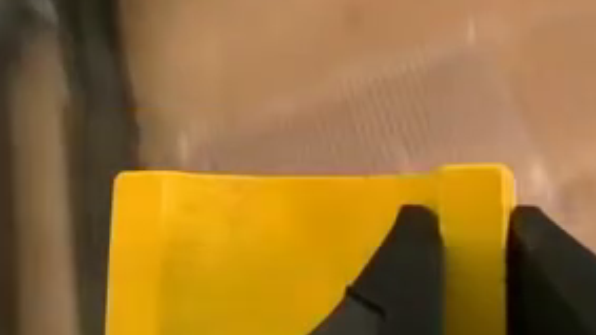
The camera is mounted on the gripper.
point [245, 302] vs point [310, 36] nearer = Point [245, 302]
Euclidean distance point [245, 302] to point [487, 3] = 18.9 cm
nearest pick (point [535, 85], point [171, 47]) = Point [535, 85]
Euclidean point [535, 85]–point [171, 47] = 15.4 cm
